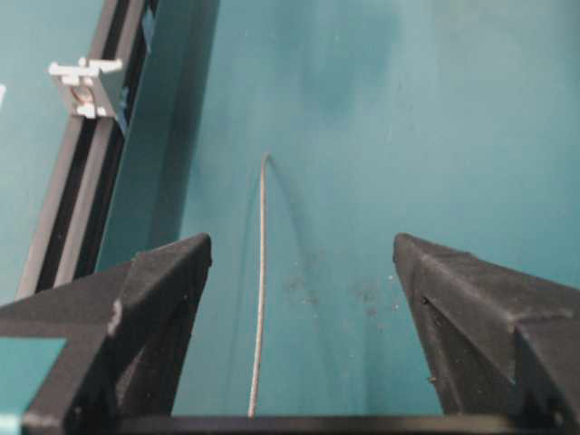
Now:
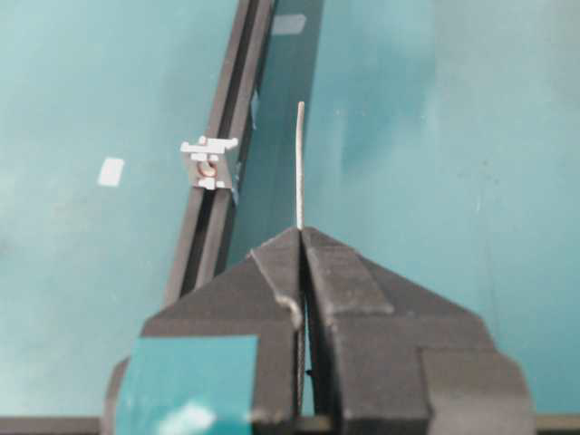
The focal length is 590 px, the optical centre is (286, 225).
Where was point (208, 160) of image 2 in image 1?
[83, 84]
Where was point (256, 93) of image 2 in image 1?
[149, 11]
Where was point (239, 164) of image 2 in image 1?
[126, 89]
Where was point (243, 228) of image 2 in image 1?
[136, 161]
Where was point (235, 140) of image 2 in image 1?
[119, 62]
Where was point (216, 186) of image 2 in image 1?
[96, 114]
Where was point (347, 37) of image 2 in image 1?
out of view
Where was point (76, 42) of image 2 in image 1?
out of view
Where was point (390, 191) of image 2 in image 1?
[297, 121]
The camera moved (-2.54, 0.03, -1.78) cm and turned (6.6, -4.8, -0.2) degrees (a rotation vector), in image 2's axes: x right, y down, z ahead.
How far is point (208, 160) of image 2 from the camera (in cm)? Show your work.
In image 1: (83, 84)
Lens distortion: small
Without the rotation = (83, 84) rotated by (-6.6, 4.8, 0.2) degrees = (141, 156)
Parallax in x = 141 - 208 = -67 px
Pixels from centre = 141 - 286 = -145 px
Depth = (focal length * move right - pixels from centre * move ahead) / parallax = (590 * (-2.54) - (-145) * (-1.78)) / (-67) = (-1498.6 - 258.1) / (-67) = -1756.7 / (-67) = 26.2 cm
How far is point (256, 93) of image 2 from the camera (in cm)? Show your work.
In image 1: (149, 11)
Lens distortion: small
Without the rotation = (149, 11) rotated by (-6.6, 4.8, 0.2) degrees = (205, 87)
Parallax in x = 205 - 256 = -51 px
Pixels from centre = 205 - 286 = -81 px
Depth = (focal length * move right - pixels from centre * move ahead) / parallax = (590 * (-2.54) - (-81) * (-1.78)) / (-51) = (-1498.6 - 144.18) / (-51) = -1642.78 / (-51) = 32.2 cm
